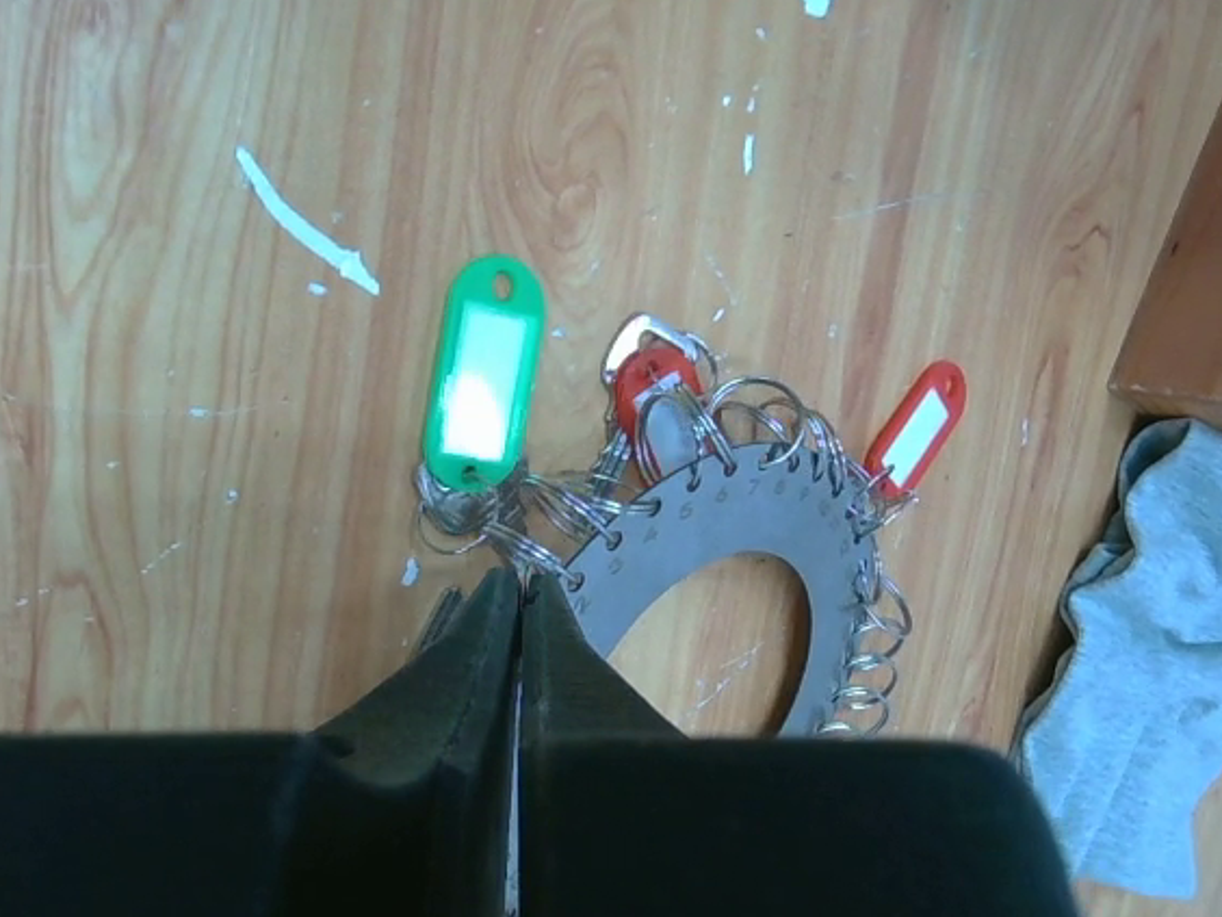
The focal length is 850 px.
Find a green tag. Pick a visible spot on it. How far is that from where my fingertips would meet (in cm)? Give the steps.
Where the fingertips would meet: pixel (522, 593), depth ≈ 14.9 cm
Green tag: pixel (484, 376), depth ≈ 17.4 cm
Ahead = object depth - fingertip depth = 17.4 - 14.9 = 2.5 cm
Right of the fingertips ≈ -0.9 cm
Down from the fingertips ≈ -4.1 cm
Straight-line distance = sqrt(ahead^2 + right^2 + down^2) = sqrt(2.5^2 + (-0.9)^2 + (-4.1)^2) = 4.9 cm
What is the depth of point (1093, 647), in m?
0.307
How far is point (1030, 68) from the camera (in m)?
0.245
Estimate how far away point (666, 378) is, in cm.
19.8
